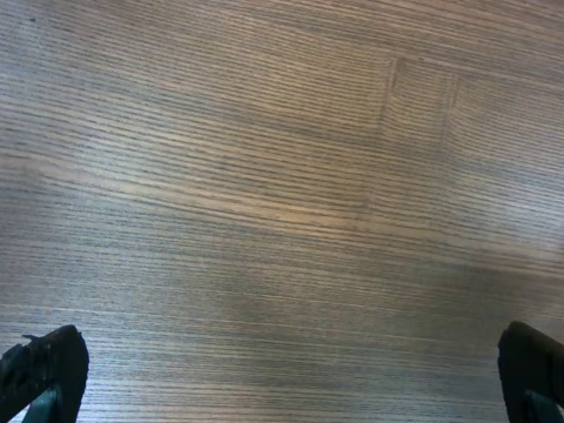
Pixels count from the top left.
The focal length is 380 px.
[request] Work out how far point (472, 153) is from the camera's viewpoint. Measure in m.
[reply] Around 0.207 meters
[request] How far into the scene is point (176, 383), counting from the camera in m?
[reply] Around 0.198 meters
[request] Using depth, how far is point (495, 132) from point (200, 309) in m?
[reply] Around 0.187 meters
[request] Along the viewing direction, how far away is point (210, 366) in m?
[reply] Around 0.199 meters
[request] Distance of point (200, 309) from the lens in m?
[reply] Around 0.196 meters
